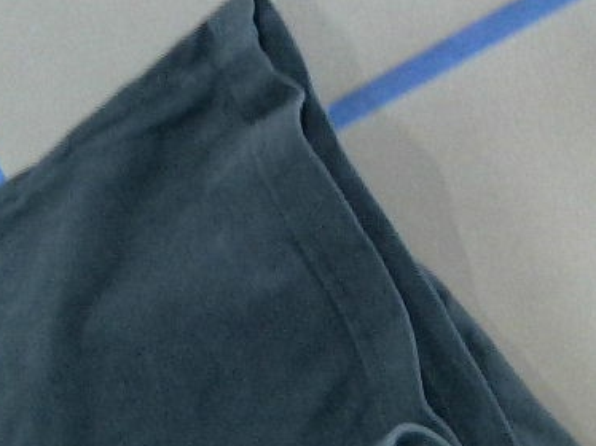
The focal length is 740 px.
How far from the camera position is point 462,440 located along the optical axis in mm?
250

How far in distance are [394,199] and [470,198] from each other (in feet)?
0.084

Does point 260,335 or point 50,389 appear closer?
point 260,335

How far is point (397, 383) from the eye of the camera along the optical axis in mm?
254

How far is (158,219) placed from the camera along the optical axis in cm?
27.7

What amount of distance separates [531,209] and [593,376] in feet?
0.194

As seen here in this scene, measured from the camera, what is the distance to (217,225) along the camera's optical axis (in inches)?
10.70

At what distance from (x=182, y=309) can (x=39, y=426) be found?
0.083 m

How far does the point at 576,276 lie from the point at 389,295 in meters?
0.061

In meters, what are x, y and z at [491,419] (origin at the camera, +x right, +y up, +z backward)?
(0.064, -0.066, -0.247)

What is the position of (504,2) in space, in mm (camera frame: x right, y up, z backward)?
(67, 72, -255)

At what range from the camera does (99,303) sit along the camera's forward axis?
11.18 inches

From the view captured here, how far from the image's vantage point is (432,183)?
260mm

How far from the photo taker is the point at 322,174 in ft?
0.848

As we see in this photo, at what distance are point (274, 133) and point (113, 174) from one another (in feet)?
0.217

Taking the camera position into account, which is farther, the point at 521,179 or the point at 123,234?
the point at 123,234

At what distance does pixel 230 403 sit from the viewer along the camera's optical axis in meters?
0.273

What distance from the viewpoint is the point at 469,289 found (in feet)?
0.846

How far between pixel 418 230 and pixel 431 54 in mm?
60

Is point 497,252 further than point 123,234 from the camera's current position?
No

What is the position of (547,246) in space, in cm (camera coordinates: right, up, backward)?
(8.2, -0.8, -25.3)
